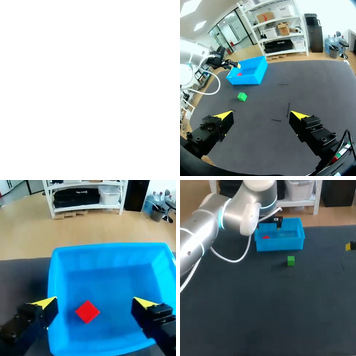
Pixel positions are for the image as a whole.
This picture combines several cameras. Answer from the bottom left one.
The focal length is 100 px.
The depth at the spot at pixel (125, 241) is 1.19 m.
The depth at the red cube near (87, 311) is 0.15 m.
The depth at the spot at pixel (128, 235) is 1.25 m.
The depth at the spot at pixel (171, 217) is 1.53 m.
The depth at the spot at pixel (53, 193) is 1.28 m.
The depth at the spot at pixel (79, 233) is 1.28 m.
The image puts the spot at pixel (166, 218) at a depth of 1.42 m.
